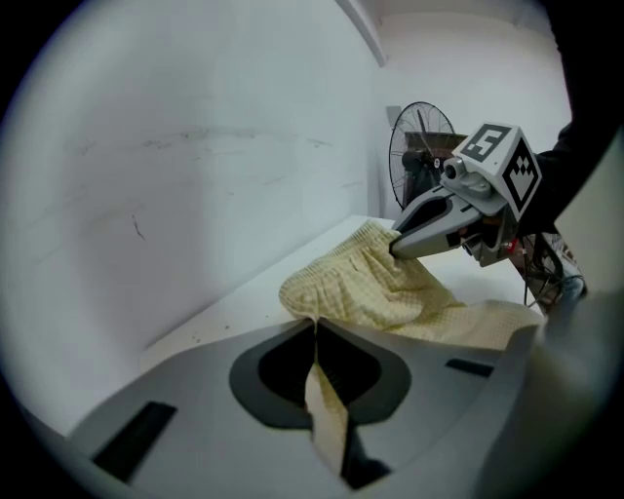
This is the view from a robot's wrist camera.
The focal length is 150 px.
the fan camera depth: 721 mm.
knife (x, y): No knife visible.
direct distance pixel 353,212–pixel 435,164: 659 mm.
